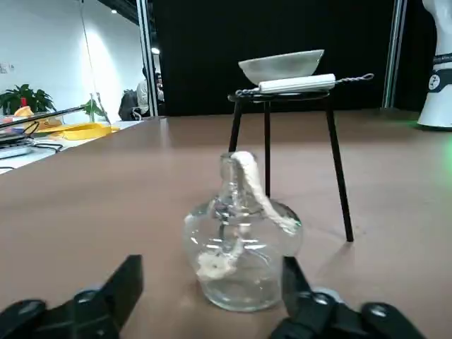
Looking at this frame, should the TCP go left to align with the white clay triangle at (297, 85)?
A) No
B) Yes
A)
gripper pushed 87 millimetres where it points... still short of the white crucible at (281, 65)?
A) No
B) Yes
A)
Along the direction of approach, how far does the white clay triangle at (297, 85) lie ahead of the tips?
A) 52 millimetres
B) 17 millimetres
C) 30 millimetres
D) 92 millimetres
A)
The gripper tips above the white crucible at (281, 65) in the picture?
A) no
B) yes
A)
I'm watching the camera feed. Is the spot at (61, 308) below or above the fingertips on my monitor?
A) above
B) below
B)
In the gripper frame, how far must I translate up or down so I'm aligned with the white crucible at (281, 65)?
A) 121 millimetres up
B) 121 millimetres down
A)
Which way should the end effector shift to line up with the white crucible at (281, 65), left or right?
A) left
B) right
B)
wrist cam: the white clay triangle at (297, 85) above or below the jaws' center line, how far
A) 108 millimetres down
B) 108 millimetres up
B)
